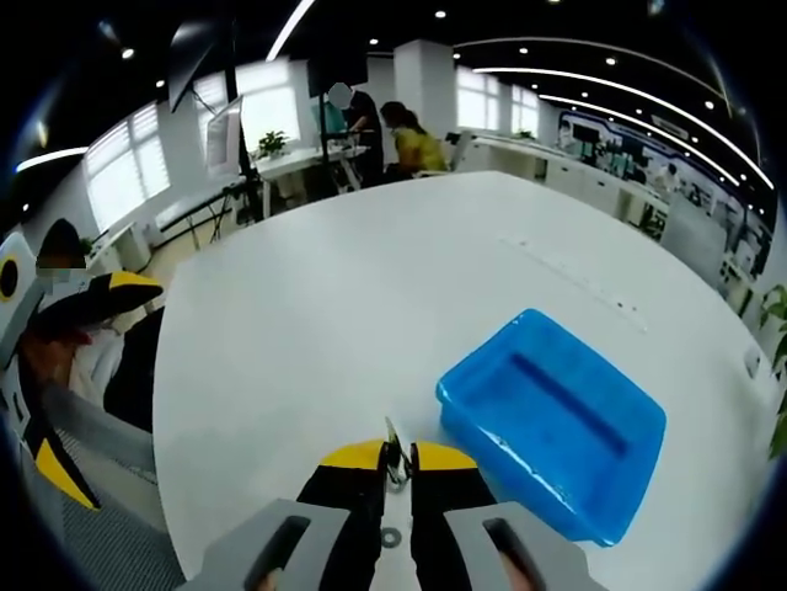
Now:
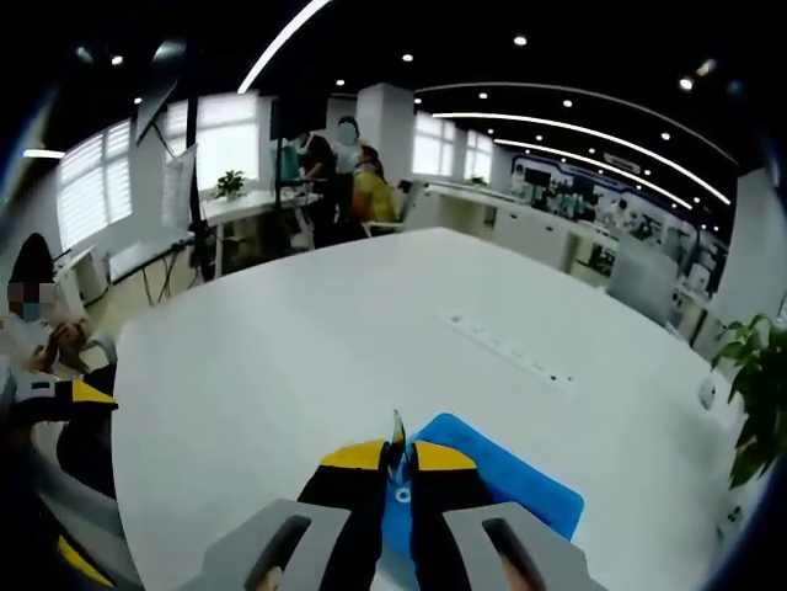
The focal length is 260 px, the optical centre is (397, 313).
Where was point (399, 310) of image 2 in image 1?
[463, 233]
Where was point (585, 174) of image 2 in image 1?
[634, 135]
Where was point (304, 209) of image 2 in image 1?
[351, 162]
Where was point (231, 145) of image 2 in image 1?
[269, 108]
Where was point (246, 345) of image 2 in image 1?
[306, 265]
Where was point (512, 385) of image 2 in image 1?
[581, 306]
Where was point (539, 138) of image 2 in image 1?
[584, 95]
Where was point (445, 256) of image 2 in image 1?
[503, 193]
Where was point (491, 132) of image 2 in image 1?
[535, 87]
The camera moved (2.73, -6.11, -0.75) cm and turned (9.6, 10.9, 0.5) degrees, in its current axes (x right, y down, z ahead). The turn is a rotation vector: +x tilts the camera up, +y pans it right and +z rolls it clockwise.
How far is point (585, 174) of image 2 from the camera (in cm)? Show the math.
Same point in image 1: (634, 135)
Lens distortion: too large to triangulate
Depth ≈ 371.9 cm
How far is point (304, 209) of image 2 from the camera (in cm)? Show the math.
Same point in image 1: (351, 162)
Lens distortion: too large to triangulate
Depth ≈ 198.3 cm
